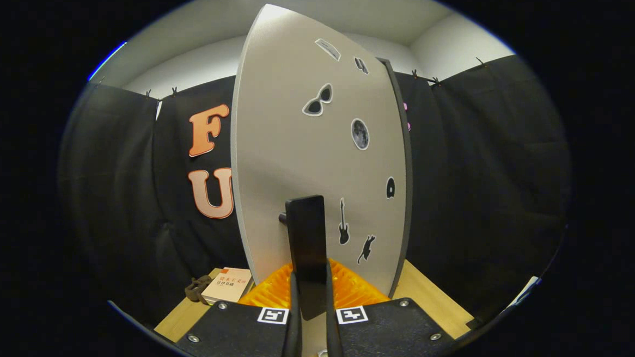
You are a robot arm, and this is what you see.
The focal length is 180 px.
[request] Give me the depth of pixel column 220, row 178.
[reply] About 74.3cm
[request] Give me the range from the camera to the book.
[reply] About 50.3cm
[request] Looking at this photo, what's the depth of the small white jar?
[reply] I can't answer that: there isn't a small white jar in the photo.
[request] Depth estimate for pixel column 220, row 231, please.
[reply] About 75.6cm
